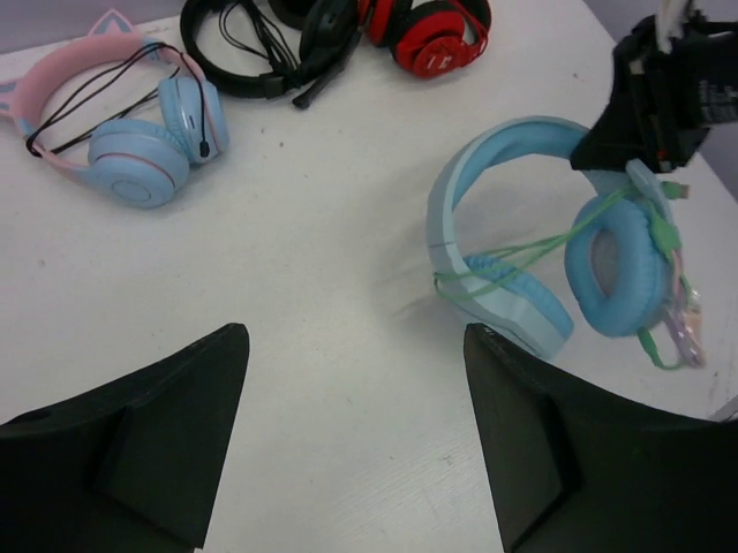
distance gripper fingertips→the ear cup at column 616, row 313? Answer: roughly 0.268 m
